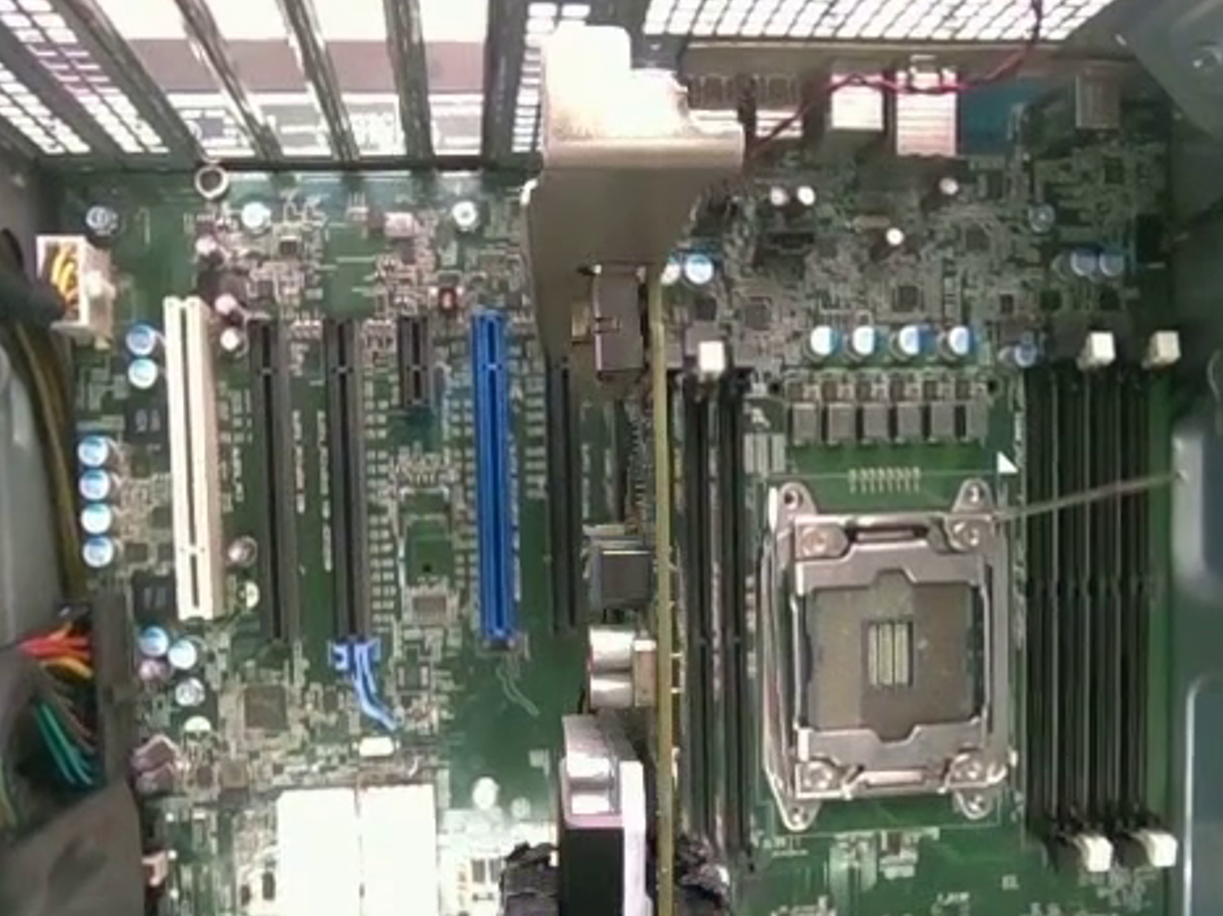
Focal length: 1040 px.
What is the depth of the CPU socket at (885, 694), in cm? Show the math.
Real size ≈ 8.3 cm
Edge pixels: (882, 516), (887, 795)
Size in the image = √((887 − 882)² + (795 − 516)²) = 279 px
Depth = focal length × real size / size in the image = 1040 × 8.3 / 279 = 30.9 cm
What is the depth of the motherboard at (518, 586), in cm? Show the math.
Real size ≈ 30.3 cm
Edge pixels: (131, 601), (1159, 562)
Size in the image = √((1159 − 131)² + (601 − 562)²) = 1029 px
Depth = focal length × real size / size in the image = 1040 × 30.3 / 1029 = 30.6 cm
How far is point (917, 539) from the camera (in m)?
0.306
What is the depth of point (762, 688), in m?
0.304
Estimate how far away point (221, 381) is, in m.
0.288
